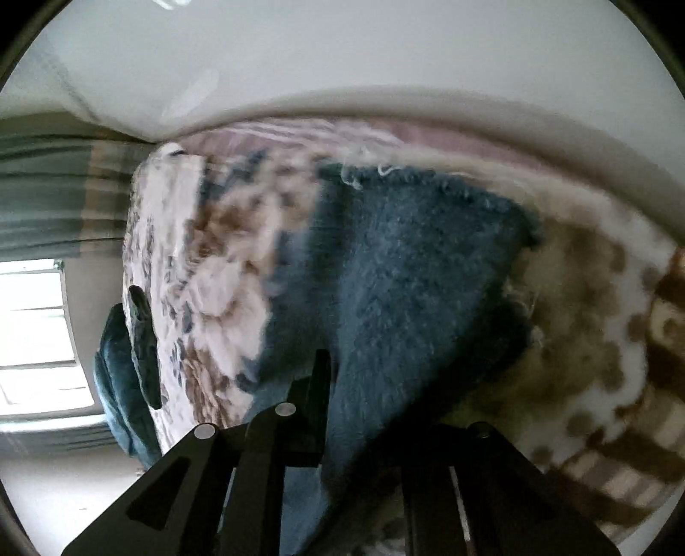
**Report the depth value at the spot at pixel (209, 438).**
Depth: 6.3 centimeters.

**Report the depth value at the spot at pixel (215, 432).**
Depth: 6.7 centimeters.

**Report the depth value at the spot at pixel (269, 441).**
Depth: 6.4 centimeters.

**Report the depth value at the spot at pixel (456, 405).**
Depth: 8.4 centimeters.

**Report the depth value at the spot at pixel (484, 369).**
Depth: 8.3 centimeters.

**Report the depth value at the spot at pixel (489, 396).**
Depth: 8.4 centimeters.

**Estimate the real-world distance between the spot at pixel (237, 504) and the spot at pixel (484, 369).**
Close to 8.8 centimeters.

